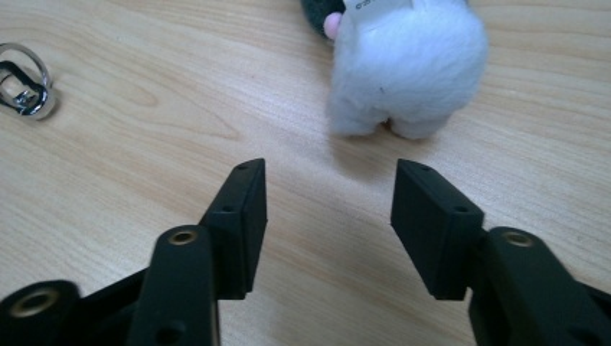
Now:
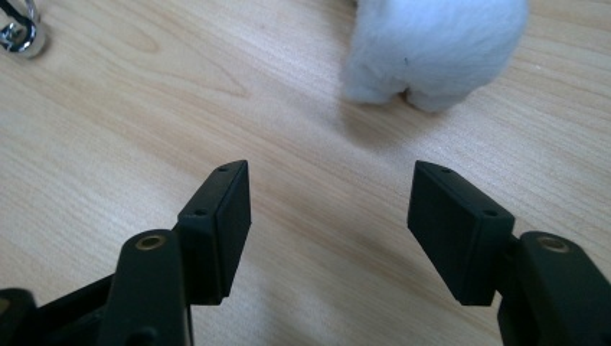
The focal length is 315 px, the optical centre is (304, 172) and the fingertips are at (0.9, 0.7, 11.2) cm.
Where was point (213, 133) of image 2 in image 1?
[209, 175]
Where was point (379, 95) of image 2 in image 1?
[363, 126]
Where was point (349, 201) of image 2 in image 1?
[345, 232]
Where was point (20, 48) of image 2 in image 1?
[32, 111]
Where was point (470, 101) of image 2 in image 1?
[452, 127]
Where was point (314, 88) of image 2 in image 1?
[303, 127]
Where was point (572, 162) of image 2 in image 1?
[562, 176]
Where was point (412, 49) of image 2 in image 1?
[386, 79]
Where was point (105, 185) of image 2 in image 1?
[104, 233]
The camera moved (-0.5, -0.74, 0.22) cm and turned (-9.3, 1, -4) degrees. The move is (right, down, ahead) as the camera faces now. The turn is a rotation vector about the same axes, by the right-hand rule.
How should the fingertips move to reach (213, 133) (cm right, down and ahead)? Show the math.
Match in image 1: (209, 175)
Lens distortion: small
Without the rotation = (209, 175) rotated by (9.3, -1, 4) degrees = (203, 116)
Shift in y = 116 - 133 = -17 px
Pixels from centre = 116 - 172 = -56 px
Depth = (focal length × move down - pixels from centre × move ahead) / shift = (315 × (-0.74) - (-56) × 0.22) / (-17) = (-233.1 - (-12.32)) / (-17) = -220.78 / (-17) = 13.0 cm
Right of the camera = (x - centre x) × depth / focal length = (213 - 304) × 13.0 / 315 = -3.8 cm
Down from the camera = (y - centre y) × depth / focal length = (133 - 172) × 13.0 / 315 = -1.6 cm
Offset = (right, down, depth) - fingertips = (-3.8, -1.6, 13.0) - (0.9, 0.7, 11.2) = (-4.7, -2.3, 1.8) cm
Would closing now pinch that exact spot? no
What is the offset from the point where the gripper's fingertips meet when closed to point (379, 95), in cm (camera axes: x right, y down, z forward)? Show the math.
Match in image 1: (363, 126)
Lens distortion: small
Without the rotation = (363, 126) rotated by (9.3, -1, 4) degrees = (364, 77)
Shift in y = 77 - 95 = -18 px
Pixels from centre = 77 - 172 = -95 px
Depth = (focal length × move down - pixels from centre × move ahead) / shift = (315 × (-0.74) - (-95) × 0.22) / (-18) = (-233.1 - (-20.9)) / (-18) = -212.2 / (-18) = 11.8 cm
Right of the camera = (x - centre x) × depth / focal length = (379 - 304) × 11.8 / 315 = 2.8 cm
Down from the camera = (y - centre y) × depth / focal length = (95 - 172) × 11.8 / 315 = -2.9 cm
Offset = (right, down, depth) - fingertips = (2.8, -2.9, 11.8) - (0.9, 0.7, 11.2) = (1.9, -3.6, 0.6) cm
Would closing now pinch that exact spot? no
